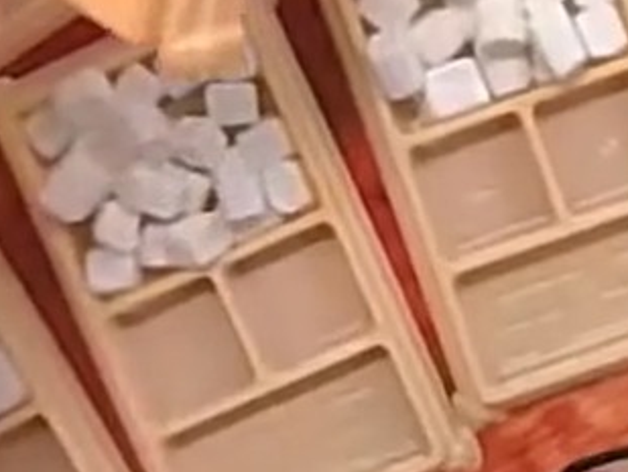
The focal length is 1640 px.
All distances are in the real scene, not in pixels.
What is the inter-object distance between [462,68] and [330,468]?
0.109 meters

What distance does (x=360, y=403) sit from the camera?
42.5 centimetres

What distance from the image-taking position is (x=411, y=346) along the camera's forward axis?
0.414 m

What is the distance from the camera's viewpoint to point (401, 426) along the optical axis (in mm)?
425

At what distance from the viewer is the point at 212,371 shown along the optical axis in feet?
1.392

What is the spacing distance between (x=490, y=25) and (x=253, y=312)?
3.73 inches

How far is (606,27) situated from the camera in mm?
399

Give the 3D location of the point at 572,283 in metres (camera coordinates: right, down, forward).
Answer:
(0.066, 0.012, 0.420)

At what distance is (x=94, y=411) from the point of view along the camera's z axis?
42.5cm

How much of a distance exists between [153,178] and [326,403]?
0.074 metres

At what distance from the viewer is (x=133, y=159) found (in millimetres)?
410

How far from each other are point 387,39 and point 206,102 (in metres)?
0.048

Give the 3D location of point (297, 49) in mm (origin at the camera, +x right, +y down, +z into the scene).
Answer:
(-4, -47, 414)

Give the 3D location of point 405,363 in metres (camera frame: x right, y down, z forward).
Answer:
(0.023, 0.032, 0.414)

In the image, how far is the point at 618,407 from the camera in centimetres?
42.2

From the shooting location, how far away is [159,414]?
1.379 ft

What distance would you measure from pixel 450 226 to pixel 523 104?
0.036 meters

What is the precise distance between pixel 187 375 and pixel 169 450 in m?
0.019
